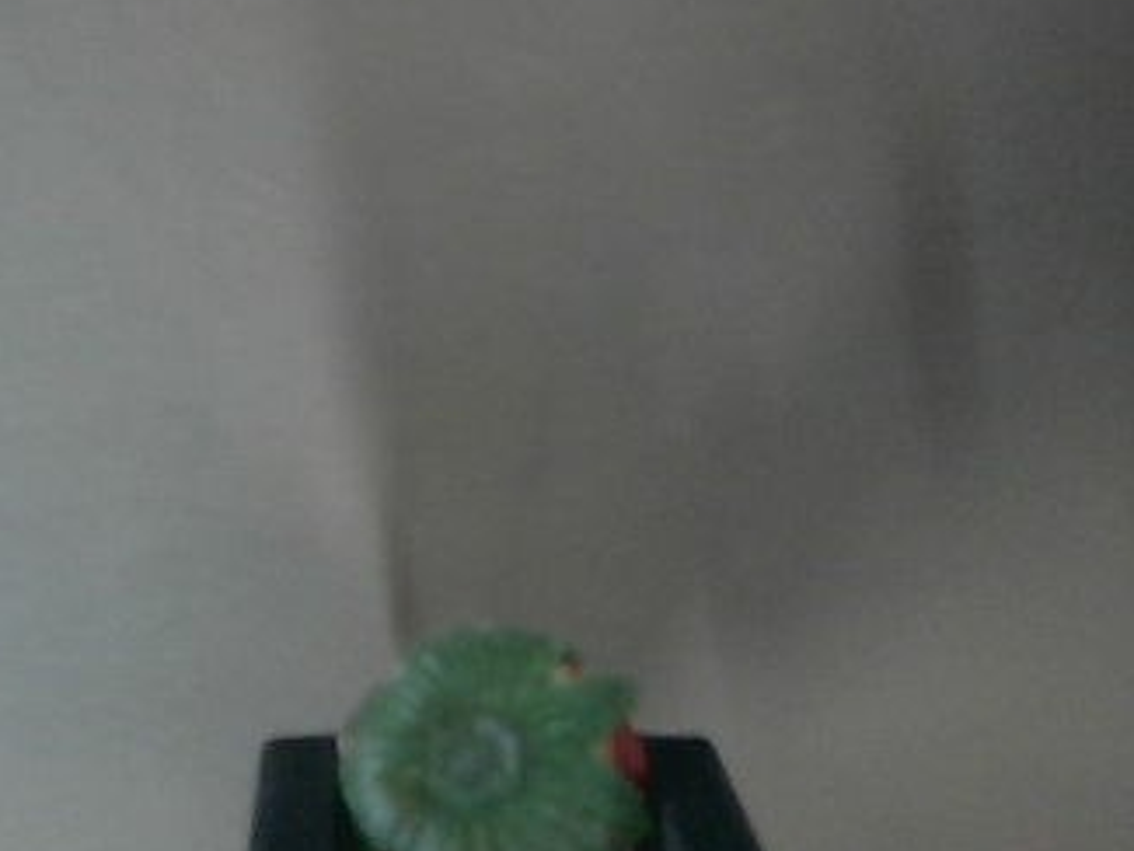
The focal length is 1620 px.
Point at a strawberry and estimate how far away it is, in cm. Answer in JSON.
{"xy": [493, 765], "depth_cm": 14.1}
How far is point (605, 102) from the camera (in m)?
0.162
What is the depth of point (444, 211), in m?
0.164
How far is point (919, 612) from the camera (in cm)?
17.6
